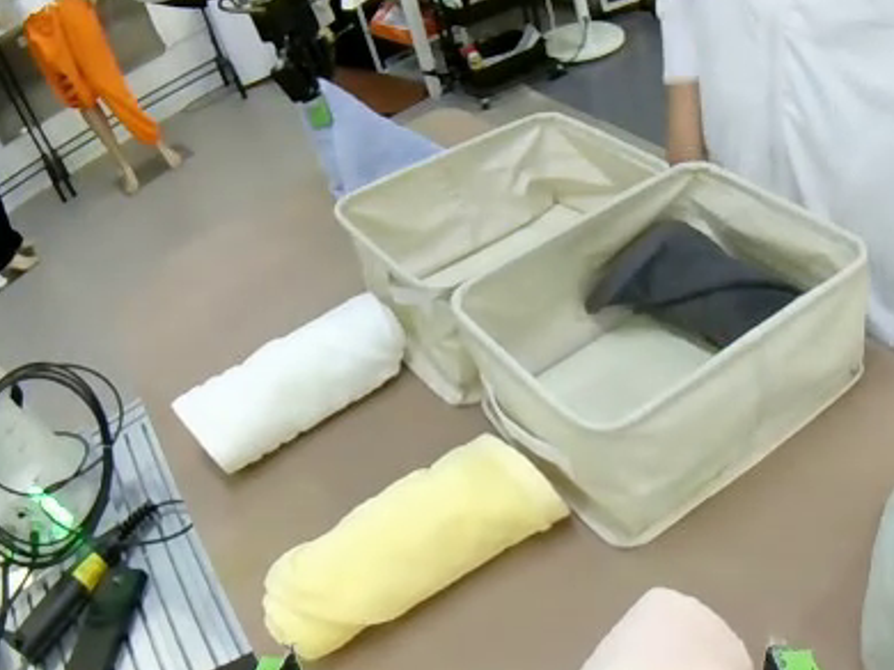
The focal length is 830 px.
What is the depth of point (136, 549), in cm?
92.6
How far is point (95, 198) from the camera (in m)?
3.487
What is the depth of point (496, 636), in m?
0.600
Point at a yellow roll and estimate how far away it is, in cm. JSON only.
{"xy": [452, 515], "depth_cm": 59.6}
